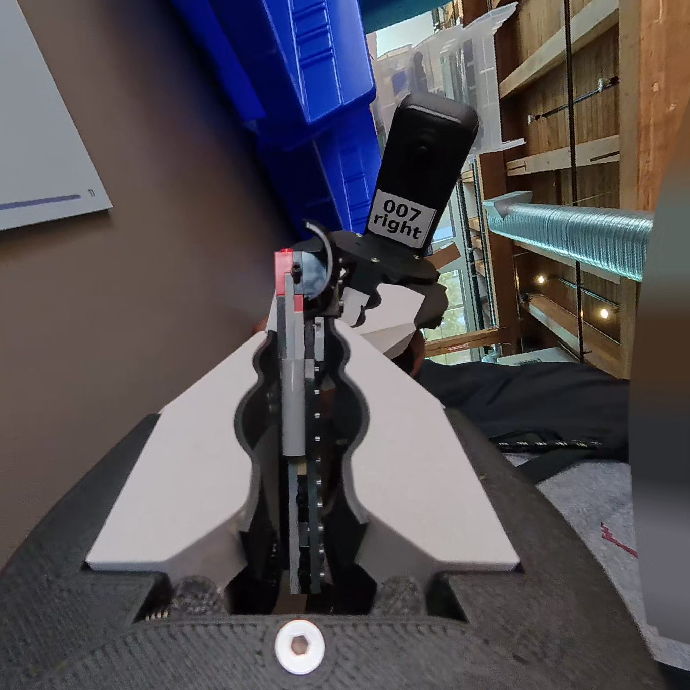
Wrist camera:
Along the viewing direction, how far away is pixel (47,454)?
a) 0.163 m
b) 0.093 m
b
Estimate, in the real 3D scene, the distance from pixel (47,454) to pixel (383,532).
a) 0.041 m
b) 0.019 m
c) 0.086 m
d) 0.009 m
c
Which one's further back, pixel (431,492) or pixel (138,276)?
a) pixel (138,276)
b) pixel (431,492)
a
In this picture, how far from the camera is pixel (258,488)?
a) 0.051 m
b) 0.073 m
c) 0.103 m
b
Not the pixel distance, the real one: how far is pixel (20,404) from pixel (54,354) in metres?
0.018 m
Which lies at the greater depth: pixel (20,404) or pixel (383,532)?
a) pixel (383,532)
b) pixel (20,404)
b
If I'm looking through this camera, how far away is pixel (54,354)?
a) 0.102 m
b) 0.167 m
a
